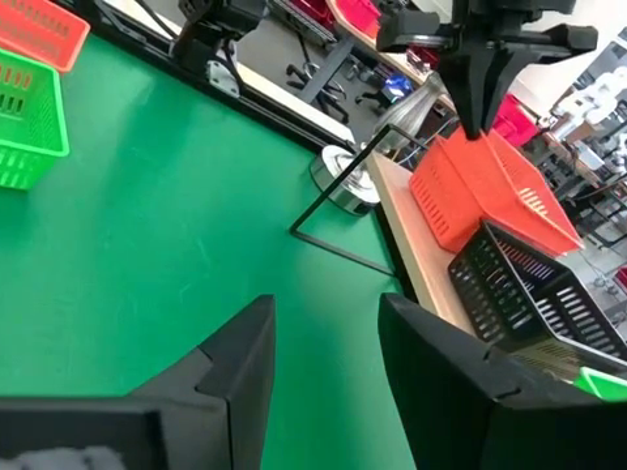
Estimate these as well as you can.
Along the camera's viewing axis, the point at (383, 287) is 58.5 centimeters out.
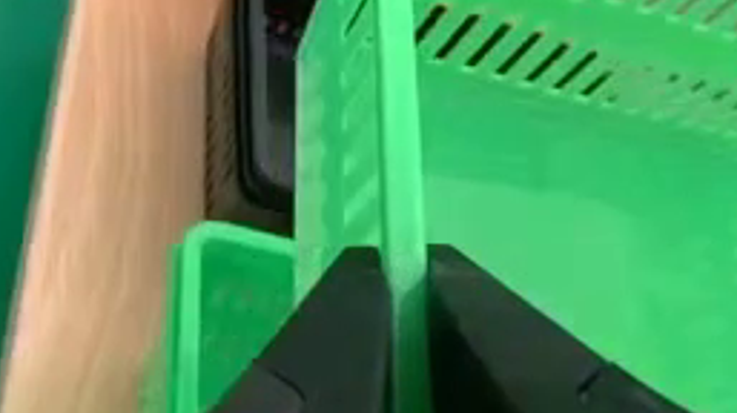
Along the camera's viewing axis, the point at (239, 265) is 22.8 centimeters out.
